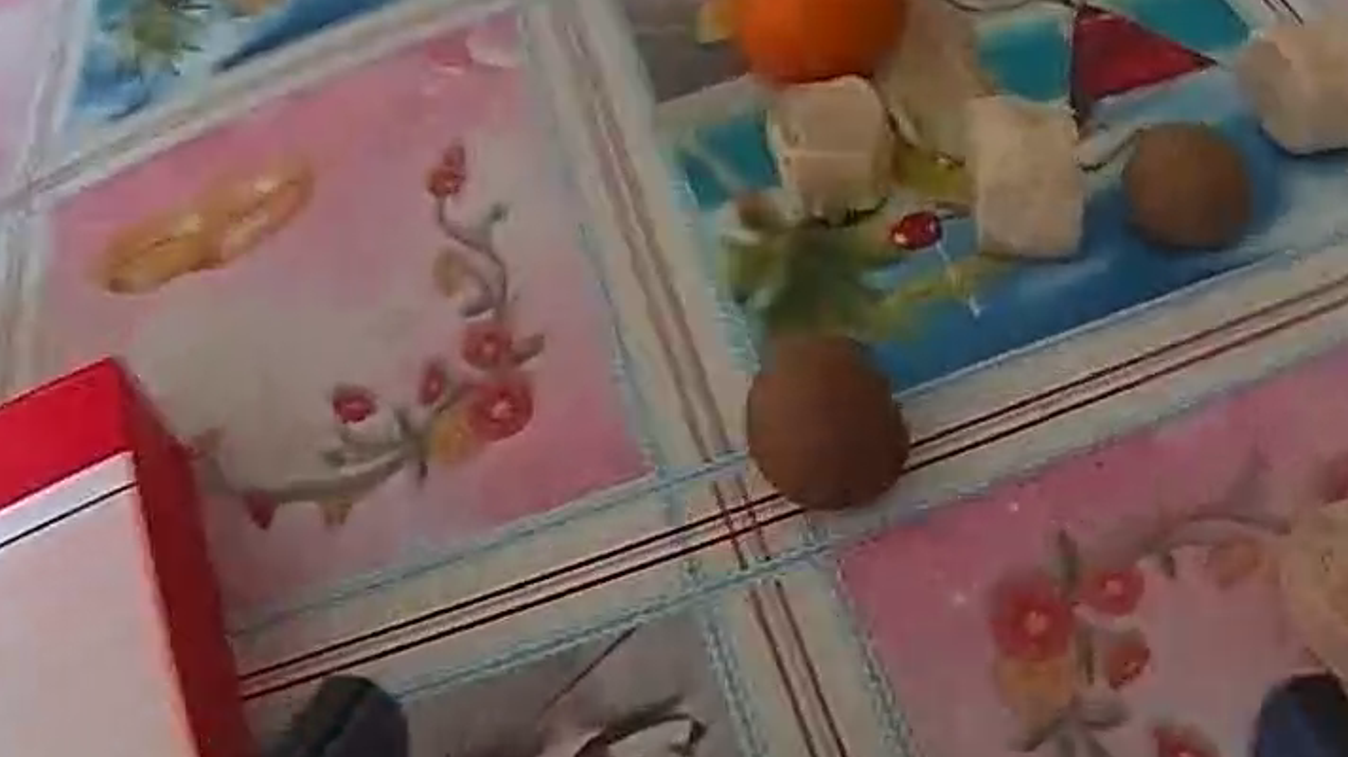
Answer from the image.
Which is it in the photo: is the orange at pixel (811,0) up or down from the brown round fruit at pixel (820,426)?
up
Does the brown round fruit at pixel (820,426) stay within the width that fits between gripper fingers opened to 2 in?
yes
